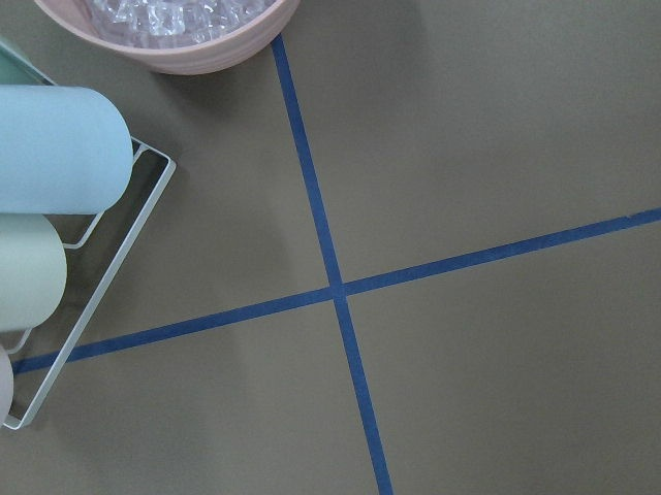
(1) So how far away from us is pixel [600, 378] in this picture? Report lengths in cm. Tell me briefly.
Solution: Relative to the camera, pixel [600, 378] sits at a depth of 36.0 cm.
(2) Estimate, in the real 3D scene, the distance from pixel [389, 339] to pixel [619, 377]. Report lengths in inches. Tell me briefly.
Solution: Straight-line distance, pixel [389, 339] to pixel [619, 377]: 6.9 in.
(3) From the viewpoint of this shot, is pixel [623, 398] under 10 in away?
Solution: no
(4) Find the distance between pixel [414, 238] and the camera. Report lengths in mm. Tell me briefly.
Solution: Along the camera's viewing axis, pixel [414, 238] is 367 mm out.
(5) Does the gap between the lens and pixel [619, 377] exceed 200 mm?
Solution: yes
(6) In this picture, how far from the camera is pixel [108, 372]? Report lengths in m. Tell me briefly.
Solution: The distance from the camera to pixel [108, 372] is 0.355 m.
